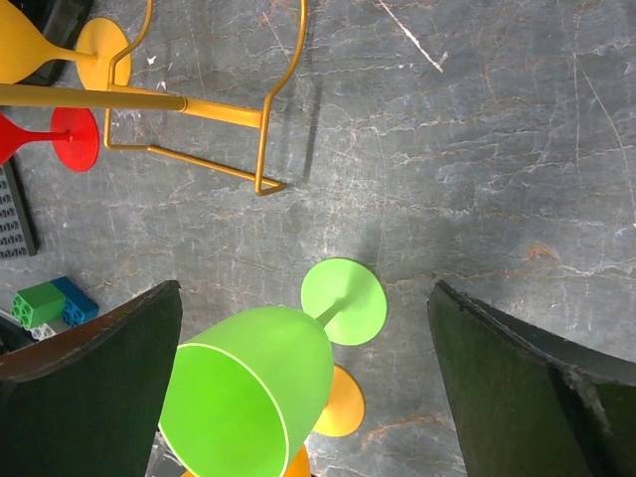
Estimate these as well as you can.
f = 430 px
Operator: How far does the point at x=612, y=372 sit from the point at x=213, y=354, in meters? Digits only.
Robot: 0.203
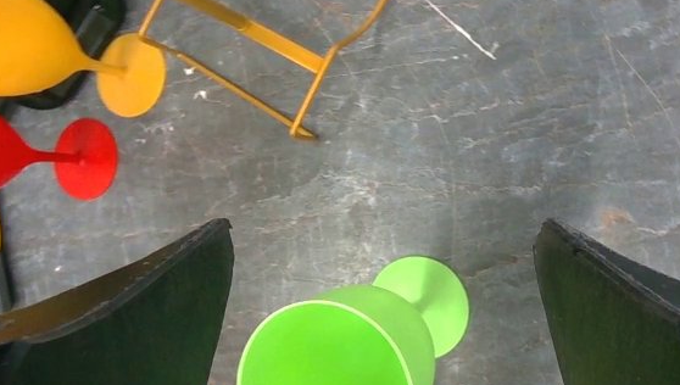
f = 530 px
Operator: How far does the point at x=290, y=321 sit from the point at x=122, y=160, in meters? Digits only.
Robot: 0.305
